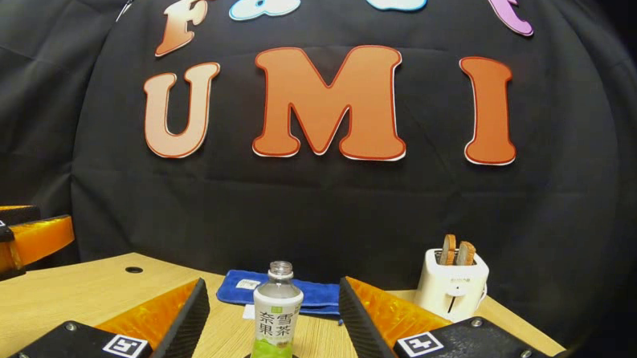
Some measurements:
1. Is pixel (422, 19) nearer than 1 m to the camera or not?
Yes
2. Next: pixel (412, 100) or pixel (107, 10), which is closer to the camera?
Pixel (412, 100)
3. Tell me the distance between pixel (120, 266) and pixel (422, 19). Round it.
1.13 m
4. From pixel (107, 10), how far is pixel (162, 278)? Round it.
1.50 m
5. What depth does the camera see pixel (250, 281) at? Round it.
0.53 m
